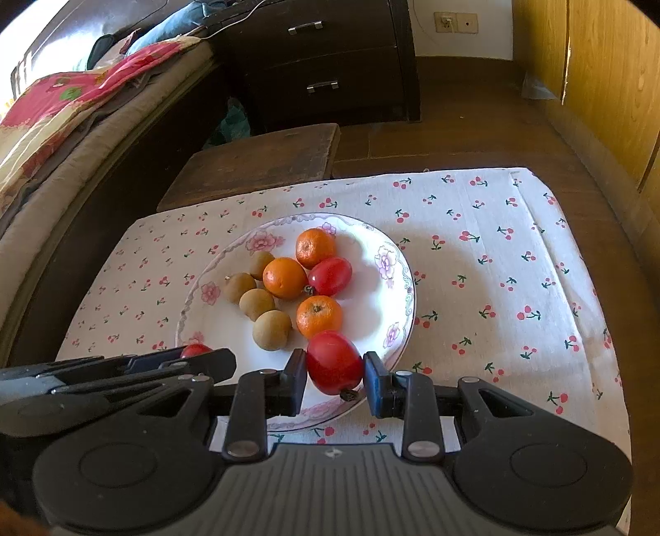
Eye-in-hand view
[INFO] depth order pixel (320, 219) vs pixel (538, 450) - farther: pixel (320, 219)
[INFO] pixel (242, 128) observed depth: 842mm
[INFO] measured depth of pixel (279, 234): 275mm
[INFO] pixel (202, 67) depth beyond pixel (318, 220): 381mm
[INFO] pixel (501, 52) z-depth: 826mm
